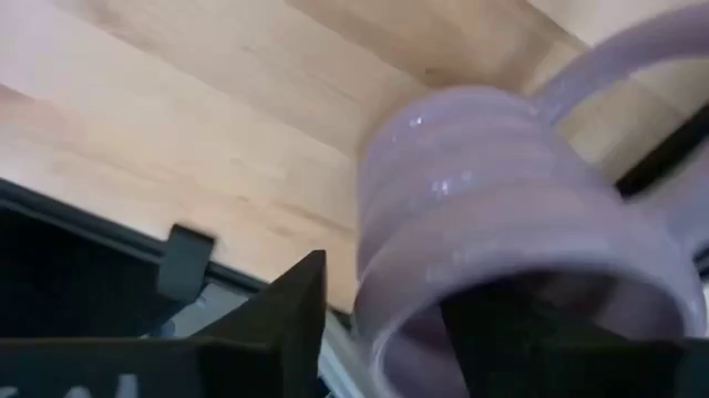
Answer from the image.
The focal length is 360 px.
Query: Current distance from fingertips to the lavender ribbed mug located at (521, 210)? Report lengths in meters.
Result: 0.046
